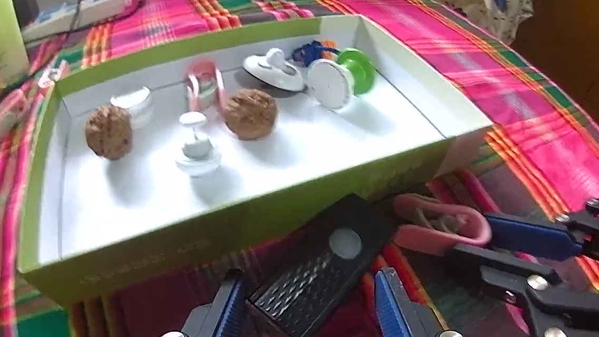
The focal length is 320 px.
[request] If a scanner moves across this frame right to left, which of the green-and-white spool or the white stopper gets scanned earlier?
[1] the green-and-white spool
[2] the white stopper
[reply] 1
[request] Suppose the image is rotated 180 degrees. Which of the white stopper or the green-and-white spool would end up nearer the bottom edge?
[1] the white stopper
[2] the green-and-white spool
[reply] 2
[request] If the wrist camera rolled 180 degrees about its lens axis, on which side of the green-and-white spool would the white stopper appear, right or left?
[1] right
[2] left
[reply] 1
